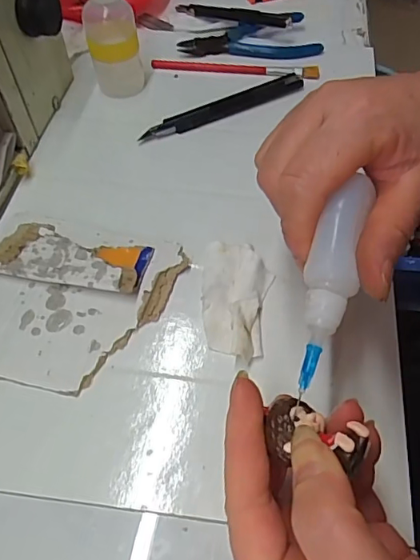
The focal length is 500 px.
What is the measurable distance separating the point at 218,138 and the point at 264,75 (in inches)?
3.38

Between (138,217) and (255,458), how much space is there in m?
0.186

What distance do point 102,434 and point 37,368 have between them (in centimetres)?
5.1

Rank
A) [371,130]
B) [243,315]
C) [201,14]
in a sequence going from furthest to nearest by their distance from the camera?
[201,14], [243,315], [371,130]

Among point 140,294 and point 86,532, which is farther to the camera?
point 140,294

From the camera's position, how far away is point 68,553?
0.772ft

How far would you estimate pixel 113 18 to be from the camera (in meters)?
0.356

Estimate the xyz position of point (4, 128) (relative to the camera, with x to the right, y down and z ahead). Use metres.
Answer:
(-0.137, -0.103, 0.339)

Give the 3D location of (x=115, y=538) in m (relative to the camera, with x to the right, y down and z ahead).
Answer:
(-0.040, 0.112, 0.236)

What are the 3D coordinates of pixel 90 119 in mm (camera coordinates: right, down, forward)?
(-93, -127, 392)

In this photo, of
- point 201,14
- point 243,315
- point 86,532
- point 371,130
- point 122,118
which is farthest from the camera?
point 201,14

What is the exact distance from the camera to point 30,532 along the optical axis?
0.783 feet

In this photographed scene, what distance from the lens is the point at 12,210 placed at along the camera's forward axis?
0.336 m

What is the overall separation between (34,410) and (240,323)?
11.2 cm

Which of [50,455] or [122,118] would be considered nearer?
[50,455]

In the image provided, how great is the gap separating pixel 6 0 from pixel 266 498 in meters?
0.319

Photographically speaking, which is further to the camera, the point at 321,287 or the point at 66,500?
the point at 66,500

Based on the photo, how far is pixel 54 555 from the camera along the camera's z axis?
23.5 cm

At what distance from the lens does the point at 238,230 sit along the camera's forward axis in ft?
1.056

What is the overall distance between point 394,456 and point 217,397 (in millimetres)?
91

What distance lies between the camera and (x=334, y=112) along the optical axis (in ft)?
0.662

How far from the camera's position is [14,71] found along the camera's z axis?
32.9cm

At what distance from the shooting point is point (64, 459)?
25.4 cm
